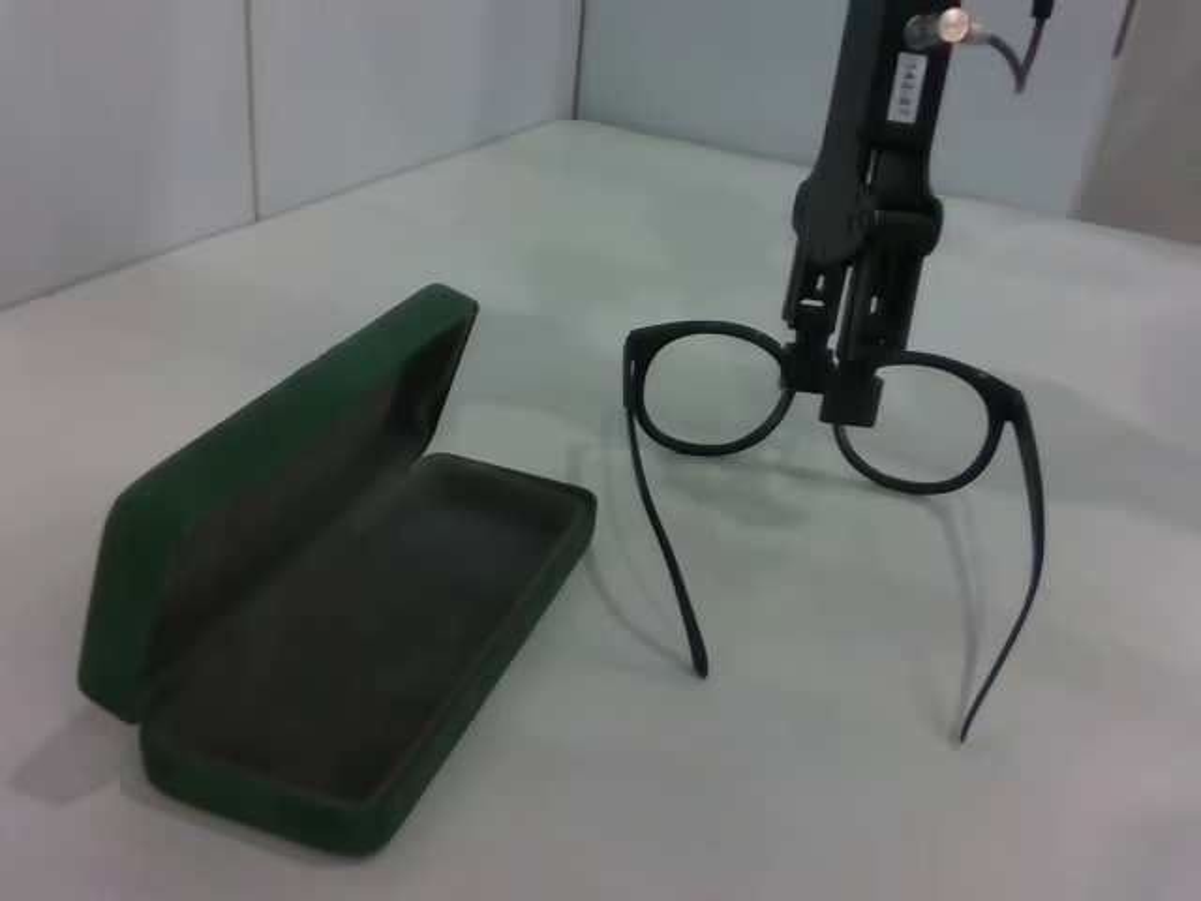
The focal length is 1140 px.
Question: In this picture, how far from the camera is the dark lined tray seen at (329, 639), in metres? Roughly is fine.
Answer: Roughly 0.32 m

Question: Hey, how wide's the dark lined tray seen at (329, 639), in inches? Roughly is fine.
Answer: Roughly 4 in

